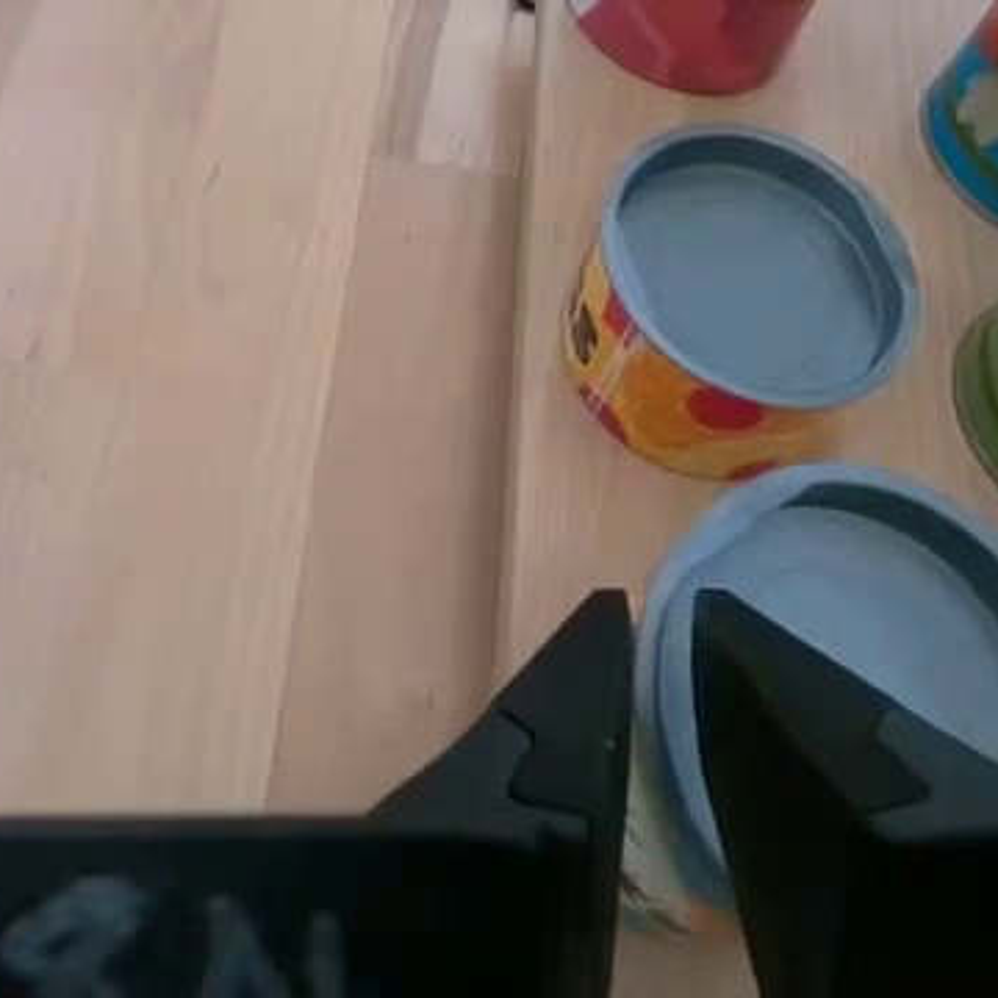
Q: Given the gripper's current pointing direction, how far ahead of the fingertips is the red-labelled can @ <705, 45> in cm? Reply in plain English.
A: 14.3 centimetres.
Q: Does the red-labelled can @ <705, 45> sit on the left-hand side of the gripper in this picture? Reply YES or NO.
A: NO
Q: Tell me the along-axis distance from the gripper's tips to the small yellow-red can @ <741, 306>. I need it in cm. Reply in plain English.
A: It's 7.4 centimetres.
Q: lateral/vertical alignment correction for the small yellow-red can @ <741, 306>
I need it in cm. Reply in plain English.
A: Move 2.0 centimetres to the right and 3.1 centimetres up.
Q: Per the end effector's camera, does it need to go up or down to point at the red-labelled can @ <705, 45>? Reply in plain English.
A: That's a move up.
